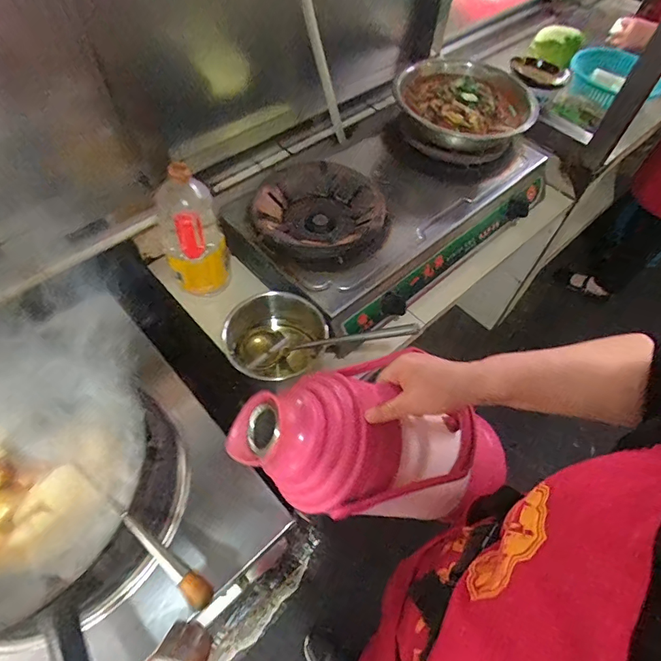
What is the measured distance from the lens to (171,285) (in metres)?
0.937

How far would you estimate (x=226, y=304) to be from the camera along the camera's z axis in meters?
0.925

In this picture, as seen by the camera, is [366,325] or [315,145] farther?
[315,145]

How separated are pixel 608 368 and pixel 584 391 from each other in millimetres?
30

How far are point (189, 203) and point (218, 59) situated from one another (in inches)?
17.83

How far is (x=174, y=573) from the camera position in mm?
493

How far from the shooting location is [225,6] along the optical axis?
0.963 metres

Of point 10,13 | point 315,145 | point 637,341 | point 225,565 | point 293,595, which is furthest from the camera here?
point 293,595

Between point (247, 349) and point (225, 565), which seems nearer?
point (225, 565)

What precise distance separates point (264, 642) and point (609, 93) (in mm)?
1699

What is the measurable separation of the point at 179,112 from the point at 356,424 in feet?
3.148

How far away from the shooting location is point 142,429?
0.613 meters

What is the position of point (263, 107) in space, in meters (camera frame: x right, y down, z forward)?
(-0.156, -0.519, 1.034)

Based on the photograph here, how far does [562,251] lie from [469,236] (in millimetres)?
777

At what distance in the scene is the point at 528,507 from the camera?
0.320 metres

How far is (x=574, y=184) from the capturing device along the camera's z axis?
3.942ft

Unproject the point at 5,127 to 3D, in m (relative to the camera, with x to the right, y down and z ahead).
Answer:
(-0.632, -0.396, 0.863)

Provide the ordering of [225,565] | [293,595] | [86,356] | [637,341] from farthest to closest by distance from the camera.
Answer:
[293,595], [225,565], [86,356], [637,341]

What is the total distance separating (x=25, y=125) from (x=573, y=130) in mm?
1248

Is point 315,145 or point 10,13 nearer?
point 10,13

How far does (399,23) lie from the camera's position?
3.302 feet

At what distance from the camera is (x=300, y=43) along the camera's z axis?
948mm

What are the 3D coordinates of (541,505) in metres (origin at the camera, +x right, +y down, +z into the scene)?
(0.147, 0.122, 0.309)
